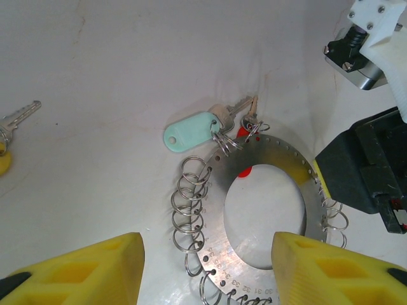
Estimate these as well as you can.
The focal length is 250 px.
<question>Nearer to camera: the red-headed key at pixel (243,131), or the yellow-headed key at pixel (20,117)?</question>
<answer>The yellow-headed key, it seems.</answer>
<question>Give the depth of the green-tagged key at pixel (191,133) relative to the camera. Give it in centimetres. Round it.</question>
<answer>I'd say 20 centimetres.</answer>
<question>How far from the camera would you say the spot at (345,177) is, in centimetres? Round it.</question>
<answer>Estimated at 16 centimetres.</answer>
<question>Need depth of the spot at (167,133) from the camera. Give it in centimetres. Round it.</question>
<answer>Maybe 19 centimetres.</answer>
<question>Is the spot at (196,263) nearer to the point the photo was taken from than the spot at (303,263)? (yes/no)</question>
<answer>No.</answer>
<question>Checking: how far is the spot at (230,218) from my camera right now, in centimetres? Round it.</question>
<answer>20 centimetres or so.</answer>
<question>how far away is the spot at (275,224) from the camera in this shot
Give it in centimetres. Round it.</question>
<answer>About 22 centimetres from the camera.</answer>
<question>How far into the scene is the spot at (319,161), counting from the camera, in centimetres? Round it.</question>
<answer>Close to 19 centimetres.</answer>
